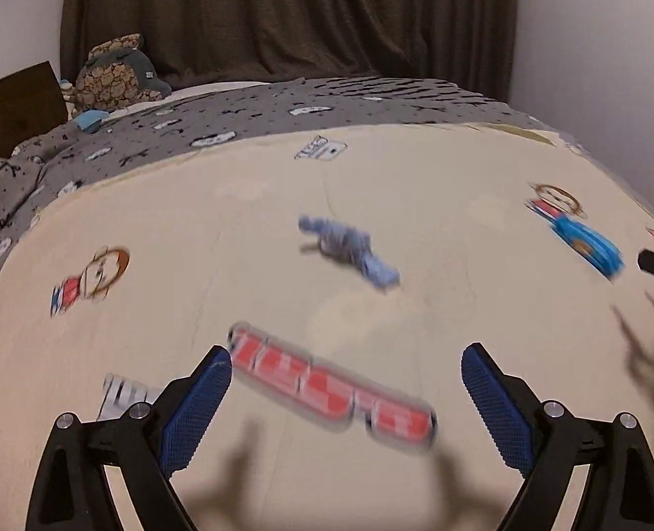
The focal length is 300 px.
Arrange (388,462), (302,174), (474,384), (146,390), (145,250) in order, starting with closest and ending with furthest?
(474,384), (388,462), (146,390), (145,250), (302,174)

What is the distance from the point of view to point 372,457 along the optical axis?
139mm

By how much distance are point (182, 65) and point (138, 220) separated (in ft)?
4.53

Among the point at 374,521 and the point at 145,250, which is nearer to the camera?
the point at 374,521

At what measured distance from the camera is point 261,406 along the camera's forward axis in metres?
0.16

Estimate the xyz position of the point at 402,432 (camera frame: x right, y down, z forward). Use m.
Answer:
(0.042, 0.095, 0.148)

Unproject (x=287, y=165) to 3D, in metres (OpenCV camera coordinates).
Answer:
(-0.057, -0.140, 0.403)

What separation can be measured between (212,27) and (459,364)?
1634 mm

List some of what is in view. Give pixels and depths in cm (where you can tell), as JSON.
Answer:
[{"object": "plush toy", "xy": [118, 73]}, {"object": "wooden headboard", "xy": [6, 102]}, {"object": "grey patterned duvet", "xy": [250, 117], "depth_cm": 61.2}, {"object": "crumpled grey-blue wrapper", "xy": [348, 254], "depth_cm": 24.4}, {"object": "cream sheet", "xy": [201, 244], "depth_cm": 28.6}]

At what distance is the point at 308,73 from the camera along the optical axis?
3.948 feet

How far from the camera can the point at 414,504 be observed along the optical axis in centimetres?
11.5

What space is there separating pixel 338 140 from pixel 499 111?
1.760 ft

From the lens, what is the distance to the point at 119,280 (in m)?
0.26

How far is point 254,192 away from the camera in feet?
1.16

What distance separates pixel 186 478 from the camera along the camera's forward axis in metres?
0.13

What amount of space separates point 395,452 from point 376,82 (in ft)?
3.84

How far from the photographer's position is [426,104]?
0.66 m

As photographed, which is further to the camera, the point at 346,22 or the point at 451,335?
the point at 346,22
